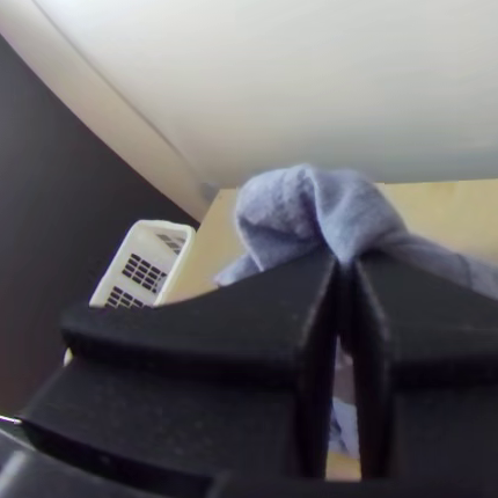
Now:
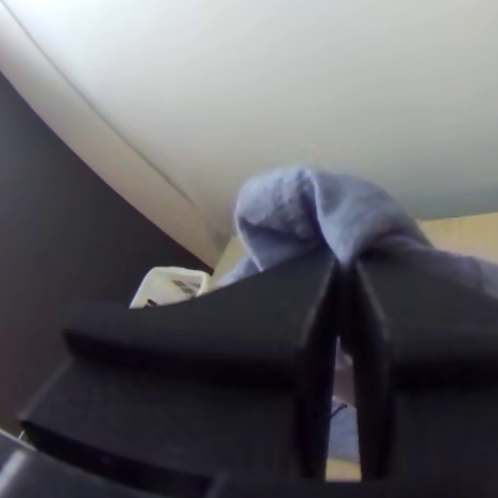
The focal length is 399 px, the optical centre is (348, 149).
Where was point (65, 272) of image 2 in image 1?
[49, 225]
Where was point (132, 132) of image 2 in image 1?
[119, 80]
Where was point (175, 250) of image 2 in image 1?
[160, 201]
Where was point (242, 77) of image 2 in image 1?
[235, 21]
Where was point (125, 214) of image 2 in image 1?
[111, 165]
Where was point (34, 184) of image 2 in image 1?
[19, 135]
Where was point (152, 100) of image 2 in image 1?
[140, 46]
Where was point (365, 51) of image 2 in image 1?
out of view
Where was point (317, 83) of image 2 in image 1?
[315, 31]
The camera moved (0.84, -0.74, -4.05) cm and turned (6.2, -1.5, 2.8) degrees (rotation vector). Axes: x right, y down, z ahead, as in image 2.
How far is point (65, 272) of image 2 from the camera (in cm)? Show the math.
Match in image 1: (49, 225)
Lens distortion: too large to triangulate
Depth by eye ≈ 135.5 cm
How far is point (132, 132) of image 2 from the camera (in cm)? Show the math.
Match in image 1: (119, 80)
Lens distortion: too large to triangulate
Depth by eye ≈ 110.0 cm
